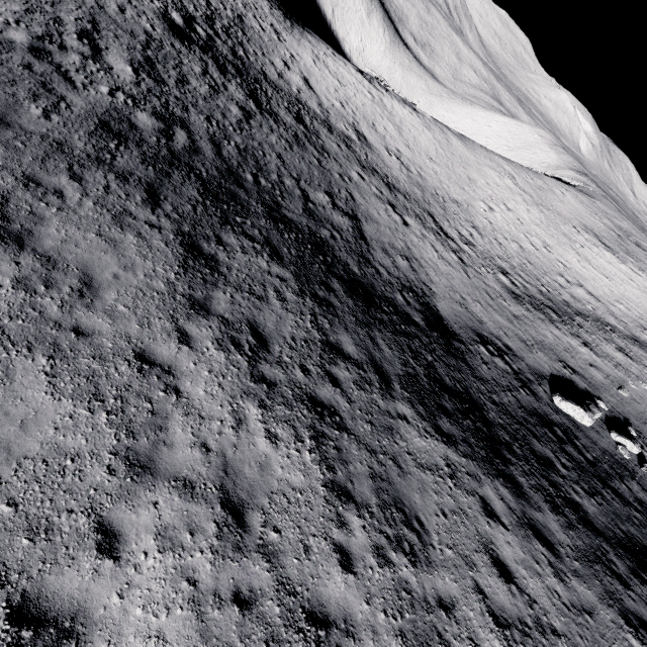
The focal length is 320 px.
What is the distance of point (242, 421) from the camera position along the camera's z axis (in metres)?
7.16

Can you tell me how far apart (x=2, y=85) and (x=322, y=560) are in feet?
50.4

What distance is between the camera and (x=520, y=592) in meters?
7.32

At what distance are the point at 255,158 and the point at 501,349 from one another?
1505 centimetres

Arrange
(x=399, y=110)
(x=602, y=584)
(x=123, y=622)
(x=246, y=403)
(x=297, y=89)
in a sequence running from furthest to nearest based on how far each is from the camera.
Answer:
(x=399, y=110) > (x=297, y=89) > (x=602, y=584) > (x=246, y=403) > (x=123, y=622)

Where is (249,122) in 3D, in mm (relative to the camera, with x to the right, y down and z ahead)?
(-4005, -10817, 17438)

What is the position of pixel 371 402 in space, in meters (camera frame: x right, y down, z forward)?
(1.38, 2.29, 9.33)

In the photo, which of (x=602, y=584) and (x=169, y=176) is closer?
(x=602, y=584)

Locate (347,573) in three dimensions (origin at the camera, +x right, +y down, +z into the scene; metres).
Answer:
(0.45, 4.75, 6.14)

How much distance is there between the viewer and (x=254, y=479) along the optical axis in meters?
6.50

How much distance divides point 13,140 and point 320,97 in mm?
23854

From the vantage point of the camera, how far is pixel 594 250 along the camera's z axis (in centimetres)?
3381

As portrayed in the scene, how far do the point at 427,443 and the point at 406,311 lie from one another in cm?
616

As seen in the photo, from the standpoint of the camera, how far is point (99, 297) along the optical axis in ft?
24.2

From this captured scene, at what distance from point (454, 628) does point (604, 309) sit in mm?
28489

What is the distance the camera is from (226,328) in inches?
340

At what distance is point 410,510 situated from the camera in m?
7.61

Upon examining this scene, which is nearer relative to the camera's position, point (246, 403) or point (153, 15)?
point (246, 403)

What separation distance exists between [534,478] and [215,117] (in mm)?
19727

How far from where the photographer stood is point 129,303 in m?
7.65

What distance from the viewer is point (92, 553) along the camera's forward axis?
485cm

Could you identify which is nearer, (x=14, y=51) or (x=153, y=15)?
(x=14, y=51)

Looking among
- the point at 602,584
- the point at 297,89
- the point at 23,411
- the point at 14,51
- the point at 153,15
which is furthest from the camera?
the point at 297,89
